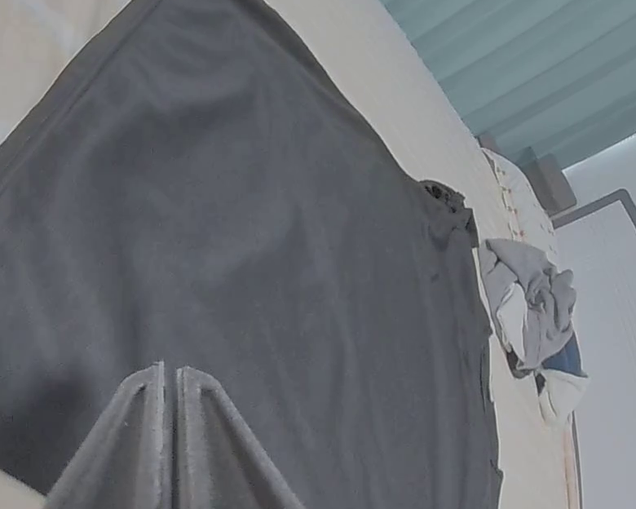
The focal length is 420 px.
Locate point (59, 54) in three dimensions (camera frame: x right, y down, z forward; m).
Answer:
(-0.123, -0.097, 0.164)

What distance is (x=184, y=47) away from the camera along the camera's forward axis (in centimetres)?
24.6

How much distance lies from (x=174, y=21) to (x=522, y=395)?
0.868 m

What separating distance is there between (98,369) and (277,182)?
0.177 meters

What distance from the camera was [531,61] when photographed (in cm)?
165.2

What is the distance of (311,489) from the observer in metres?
0.230

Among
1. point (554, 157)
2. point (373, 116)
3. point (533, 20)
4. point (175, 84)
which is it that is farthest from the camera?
point (554, 157)

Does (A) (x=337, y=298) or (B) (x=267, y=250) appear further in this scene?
(A) (x=337, y=298)

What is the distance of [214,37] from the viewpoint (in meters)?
0.281

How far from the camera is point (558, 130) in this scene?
1891mm

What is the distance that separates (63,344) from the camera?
13.4 centimetres

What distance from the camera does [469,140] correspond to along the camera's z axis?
56.00 inches

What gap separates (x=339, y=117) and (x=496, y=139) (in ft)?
5.749

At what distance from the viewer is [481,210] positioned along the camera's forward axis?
1.029 m

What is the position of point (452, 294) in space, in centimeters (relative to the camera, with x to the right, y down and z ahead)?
(16.4, 5.0, 54.4)

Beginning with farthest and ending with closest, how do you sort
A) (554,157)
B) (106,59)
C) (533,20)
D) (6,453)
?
(554,157), (533,20), (106,59), (6,453)

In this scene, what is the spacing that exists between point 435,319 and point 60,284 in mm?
401

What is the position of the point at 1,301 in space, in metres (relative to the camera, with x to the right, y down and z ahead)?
(-0.103, 0.021, 0.117)

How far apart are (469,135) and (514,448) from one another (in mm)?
1099

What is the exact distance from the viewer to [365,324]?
328 mm

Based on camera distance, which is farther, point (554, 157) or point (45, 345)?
point (554, 157)
